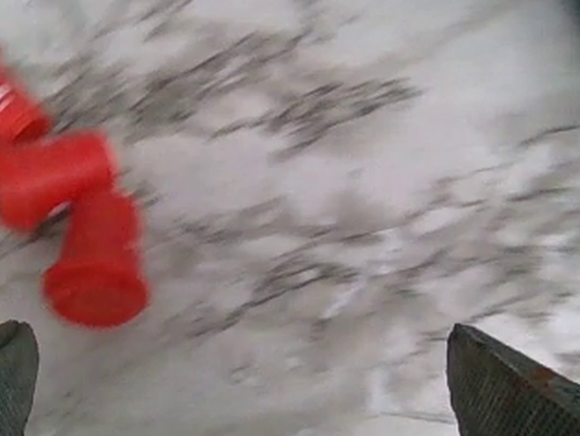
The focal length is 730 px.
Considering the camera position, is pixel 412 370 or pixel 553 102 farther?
pixel 553 102

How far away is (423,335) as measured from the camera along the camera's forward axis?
10.47 inches

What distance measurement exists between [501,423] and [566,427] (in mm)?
25

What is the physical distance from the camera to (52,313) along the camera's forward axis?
0.838ft

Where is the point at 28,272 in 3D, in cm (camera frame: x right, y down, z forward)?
(-9.7, 2.0, 26.2)

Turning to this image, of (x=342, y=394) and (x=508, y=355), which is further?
(x=342, y=394)

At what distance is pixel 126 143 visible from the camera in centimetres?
29.1

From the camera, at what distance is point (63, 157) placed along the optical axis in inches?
10.04

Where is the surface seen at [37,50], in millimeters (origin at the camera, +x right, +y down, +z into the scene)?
(-109, -72, 308)

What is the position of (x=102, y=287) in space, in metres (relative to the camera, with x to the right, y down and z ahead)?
(-0.061, 0.022, 0.230)

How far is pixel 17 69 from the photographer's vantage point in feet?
0.99

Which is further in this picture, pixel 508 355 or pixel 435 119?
pixel 435 119

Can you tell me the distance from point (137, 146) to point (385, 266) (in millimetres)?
109

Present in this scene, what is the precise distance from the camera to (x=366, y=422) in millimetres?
249

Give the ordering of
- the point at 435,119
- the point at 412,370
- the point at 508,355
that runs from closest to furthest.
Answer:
the point at 508,355, the point at 412,370, the point at 435,119

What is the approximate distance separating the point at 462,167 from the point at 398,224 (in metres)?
0.04

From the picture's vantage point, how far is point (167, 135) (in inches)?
11.60

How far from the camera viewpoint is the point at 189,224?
27.7 cm

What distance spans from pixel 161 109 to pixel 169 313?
89 millimetres

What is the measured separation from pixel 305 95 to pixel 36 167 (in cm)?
11.8

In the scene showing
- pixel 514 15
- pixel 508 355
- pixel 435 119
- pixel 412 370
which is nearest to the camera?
pixel 508 355

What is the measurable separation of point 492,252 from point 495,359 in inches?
6.61

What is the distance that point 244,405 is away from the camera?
0.25 meters
